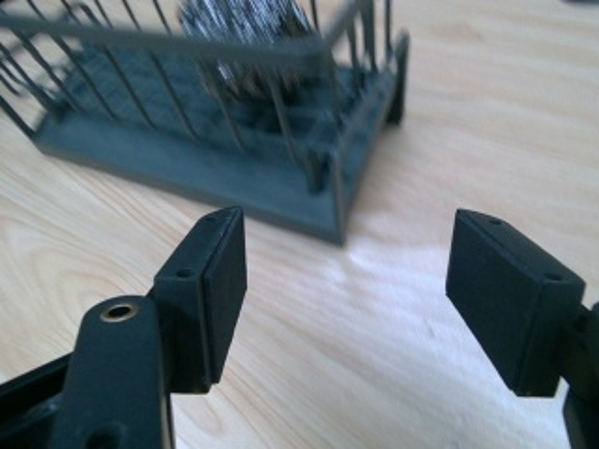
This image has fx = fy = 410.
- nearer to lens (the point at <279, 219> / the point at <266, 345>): point at <266, 345>
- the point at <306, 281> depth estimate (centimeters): 19.1
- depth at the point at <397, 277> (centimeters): 18.3
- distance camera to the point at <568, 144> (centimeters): 21.0
